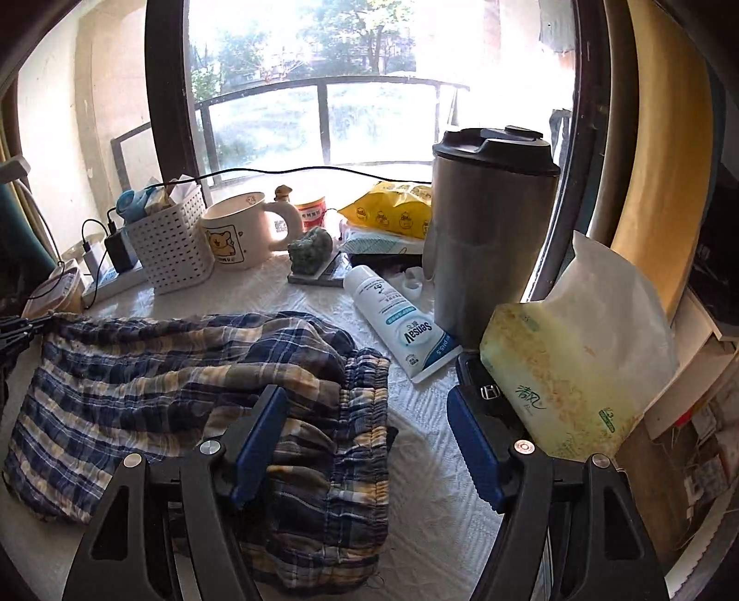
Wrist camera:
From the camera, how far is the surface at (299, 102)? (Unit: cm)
138.2 centimetres

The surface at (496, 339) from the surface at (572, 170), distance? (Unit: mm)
596 millimetres

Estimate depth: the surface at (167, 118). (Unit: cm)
27.9 centimetres

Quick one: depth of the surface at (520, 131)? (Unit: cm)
13.9 centimetres

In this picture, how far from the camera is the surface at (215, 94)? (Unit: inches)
46.8 inches

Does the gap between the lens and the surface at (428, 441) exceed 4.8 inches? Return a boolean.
True

